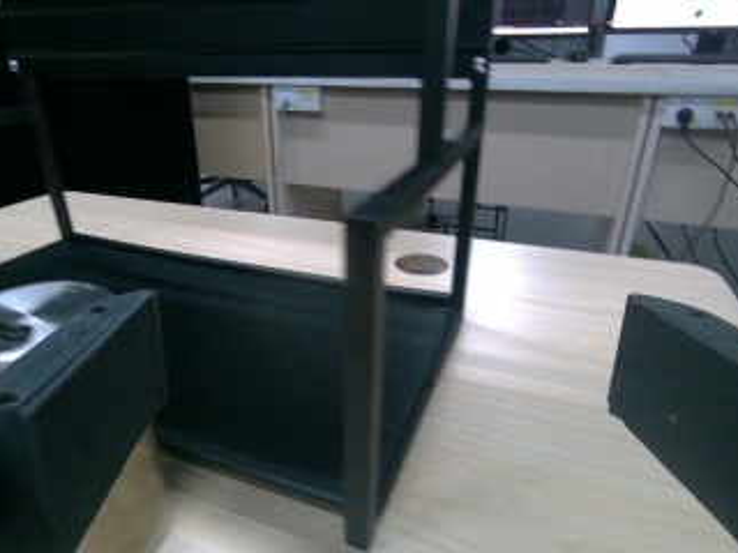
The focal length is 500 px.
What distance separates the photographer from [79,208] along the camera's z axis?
472 mm

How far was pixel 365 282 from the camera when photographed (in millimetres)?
115

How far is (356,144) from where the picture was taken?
1.297 metres

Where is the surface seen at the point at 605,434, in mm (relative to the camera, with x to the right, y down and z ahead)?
(90, 61, 197)

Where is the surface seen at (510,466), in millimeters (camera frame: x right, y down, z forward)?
(50, 67, 179)

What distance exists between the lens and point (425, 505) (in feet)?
0.531

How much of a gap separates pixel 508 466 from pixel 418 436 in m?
0.033

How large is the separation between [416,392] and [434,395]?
2.0 cm

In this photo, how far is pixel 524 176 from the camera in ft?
4.089

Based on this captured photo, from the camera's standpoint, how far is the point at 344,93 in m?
1.255

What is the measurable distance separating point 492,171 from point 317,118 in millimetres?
465

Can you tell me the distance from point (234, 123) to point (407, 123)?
47.7 centimetres

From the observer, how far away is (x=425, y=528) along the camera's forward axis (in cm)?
15.4

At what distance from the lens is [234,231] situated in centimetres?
41.9

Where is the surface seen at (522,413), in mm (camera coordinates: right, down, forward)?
(61, 55, 205)

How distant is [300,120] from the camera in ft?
4.305

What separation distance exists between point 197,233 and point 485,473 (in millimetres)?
319

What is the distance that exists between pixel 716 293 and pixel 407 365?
0.730 ft
